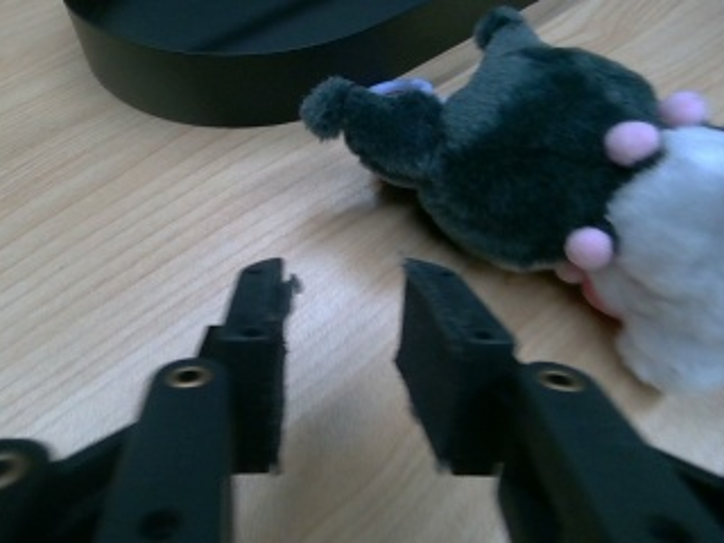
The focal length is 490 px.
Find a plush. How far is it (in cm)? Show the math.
Location: (578, 177)
Edge pixels: (504, 266), (642, 79)
Span in the image = √((642 − 504)² + (266 − 79)²) = 232 px
True span ≈ 6.0 cm
Depth = focal length × true span ÷ span in the image = 490 × 6.0 ÷ 232 = 12.7 cm
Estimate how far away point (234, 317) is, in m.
0.081
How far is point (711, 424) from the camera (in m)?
0.125
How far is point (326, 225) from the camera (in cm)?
16.3
